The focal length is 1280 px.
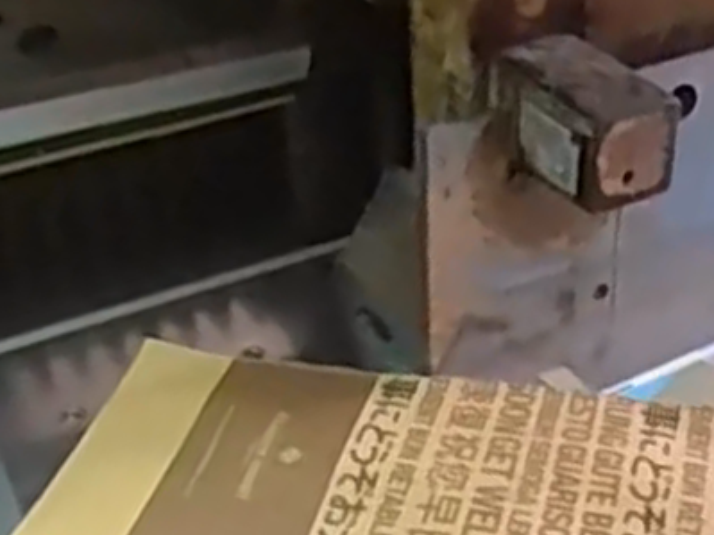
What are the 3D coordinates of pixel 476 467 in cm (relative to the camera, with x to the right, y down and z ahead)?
(6.7, 11.2, 70.8)

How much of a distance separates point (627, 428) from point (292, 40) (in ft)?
1.037

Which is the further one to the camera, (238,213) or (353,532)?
(238,213)

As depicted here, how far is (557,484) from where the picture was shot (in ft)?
2.267

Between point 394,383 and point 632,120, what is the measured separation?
0.735ft

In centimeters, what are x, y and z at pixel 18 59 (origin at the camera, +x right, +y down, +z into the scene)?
(-18.5, -11.4, 72.8)

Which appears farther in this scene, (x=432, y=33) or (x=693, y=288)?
(x=693, y=288)

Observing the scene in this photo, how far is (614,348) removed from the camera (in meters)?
0.827

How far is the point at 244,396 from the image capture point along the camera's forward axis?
77.9 centimetres

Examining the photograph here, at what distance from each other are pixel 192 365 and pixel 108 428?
0.068m

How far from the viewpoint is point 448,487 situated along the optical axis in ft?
2.288

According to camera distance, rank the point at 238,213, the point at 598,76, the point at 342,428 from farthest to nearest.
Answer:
the point at 238,213 > the point at 342,428 > the point at 598,76

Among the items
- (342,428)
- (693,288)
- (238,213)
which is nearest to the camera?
(342,428)

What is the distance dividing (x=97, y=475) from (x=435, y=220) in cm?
23.9

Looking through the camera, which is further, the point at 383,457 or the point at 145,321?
the point at 145,321

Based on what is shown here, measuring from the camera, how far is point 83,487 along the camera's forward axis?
72.5 cm

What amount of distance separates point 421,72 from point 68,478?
314 mm

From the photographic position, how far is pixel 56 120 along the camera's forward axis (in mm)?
782

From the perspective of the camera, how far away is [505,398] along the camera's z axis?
0.757 meters

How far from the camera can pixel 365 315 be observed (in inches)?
33.07

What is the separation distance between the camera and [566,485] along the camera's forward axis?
2.259 feet

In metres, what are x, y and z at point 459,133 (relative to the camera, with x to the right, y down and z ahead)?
(0.056, -0.073, 0.697)

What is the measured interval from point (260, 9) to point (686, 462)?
36.4 cm
